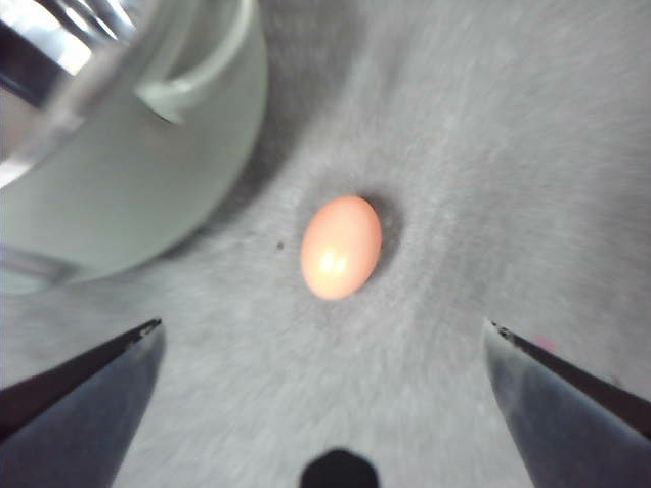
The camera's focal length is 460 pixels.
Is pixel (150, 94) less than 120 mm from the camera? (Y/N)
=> N.
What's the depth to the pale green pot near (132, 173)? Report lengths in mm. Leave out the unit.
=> 213
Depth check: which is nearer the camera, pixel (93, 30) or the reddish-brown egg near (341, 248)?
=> reddish-brown egg near (341, 248)
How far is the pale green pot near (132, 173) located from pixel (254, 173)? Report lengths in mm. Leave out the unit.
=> 100
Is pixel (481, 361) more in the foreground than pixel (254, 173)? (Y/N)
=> Y.
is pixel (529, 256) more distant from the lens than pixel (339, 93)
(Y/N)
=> N.
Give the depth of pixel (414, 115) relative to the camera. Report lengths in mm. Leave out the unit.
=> 287
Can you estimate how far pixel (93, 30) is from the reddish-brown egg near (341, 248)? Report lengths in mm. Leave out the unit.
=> 217
